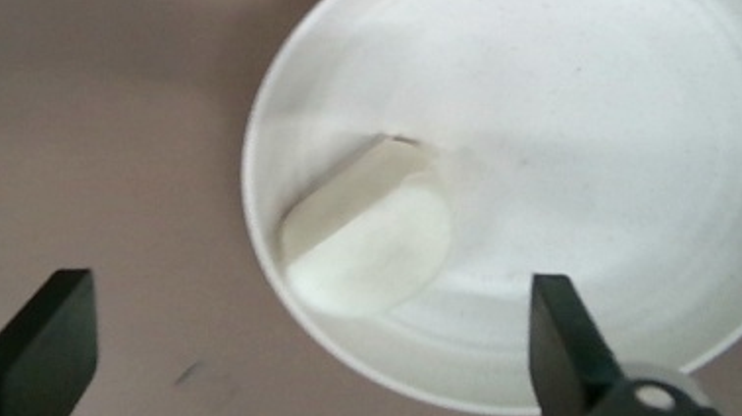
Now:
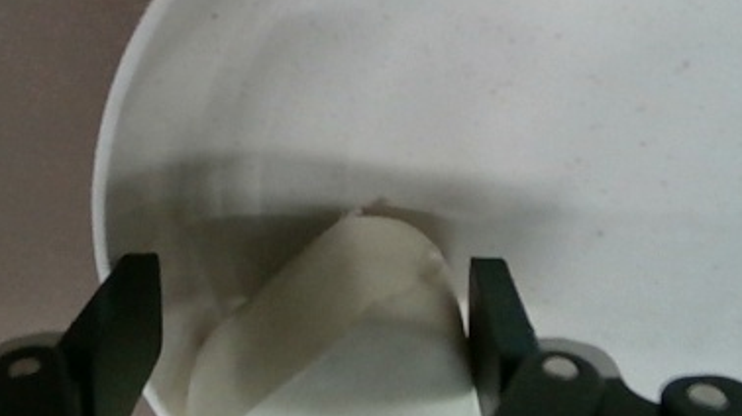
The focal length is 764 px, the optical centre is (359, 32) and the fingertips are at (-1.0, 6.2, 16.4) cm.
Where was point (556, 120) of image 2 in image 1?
[507, 95]
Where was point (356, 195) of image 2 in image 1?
[389, 129]
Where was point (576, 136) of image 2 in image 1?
[517, 104]
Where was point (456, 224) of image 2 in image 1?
[444, 150]
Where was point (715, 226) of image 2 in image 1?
[587, 161]
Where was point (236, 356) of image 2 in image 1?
[323, 210]
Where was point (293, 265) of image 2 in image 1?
[352, 166]
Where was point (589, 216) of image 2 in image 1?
[519, 151]
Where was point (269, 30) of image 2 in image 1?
[356, 30]
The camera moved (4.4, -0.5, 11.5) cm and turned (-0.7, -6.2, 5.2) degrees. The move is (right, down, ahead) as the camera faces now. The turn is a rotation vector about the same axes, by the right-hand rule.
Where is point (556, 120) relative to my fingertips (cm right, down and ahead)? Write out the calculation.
Match in image 1: (507, 95)
Lens distortion: small
With the camera's turn undone = (507, 95) rotated by (0.7, 6.2, -5.2) degrees = (600, 69)
Parallax in y = 69 - 120 = -51 px
Pixels from centre = 69 - 32 = 37 px
Depth = (focal length * move down - pixels from centre * move ahead) / parallax = (764 * (-0.5) - 37 * 11.5) / (-51) = (-382 - 425.5) / (-51) = -807.5 / (-51) = 15.8 cm
Right of the camera = (x - centre x) * depth / focal length = (556 - 359) * 15.8 / 764 = 4.1 cm
Down from the camera = (y - centre y) * depth / focal length = (120 - 32) * 15.8 / 764 = 1.8 cm
Offset = (right, down, depth) - fingertips = (4.1, 1.8, 15.8) - (-1.0, 6.2, 16.4) = (5.1, -4.4, -0.6) cm
Between the fingers? no
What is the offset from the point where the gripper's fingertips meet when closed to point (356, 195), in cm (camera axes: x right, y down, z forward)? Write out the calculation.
Match in image 1: (389, 129)
Lens distortion: small
With the camera's turn undone = (389, 129) rotated by (0.7, 6.2, -5.2) degrees = (481, 114)
Parallax in x = 481 - 356 = 125 px
Pixels from centre = 481 - 359 = 122 px
Depth = (focal length * move right - pixels from centre * move ahead) / parallax = (764 * 4.4 - 122 * 11.5) / 125 = (3361.6 - 1403) / 125 = 1958.6 / 125 = 15.7 cm
Right of the camera = (x - centre x) * depth / focal length = (356 - 359) * 15.7 / 764 = -0.1 cm
Down from the camera = (y - centre y) * depth / focal length = (195 - 32) * 15.7 / 764 = 3.3 cm
Offset = (right, down, depth) - fingertips = (-0.1, 3.3, 15.7) - (-1.0, 6.2, 16.4) = (0.9, -2.9, -0.7) cm
Between the fingers? no
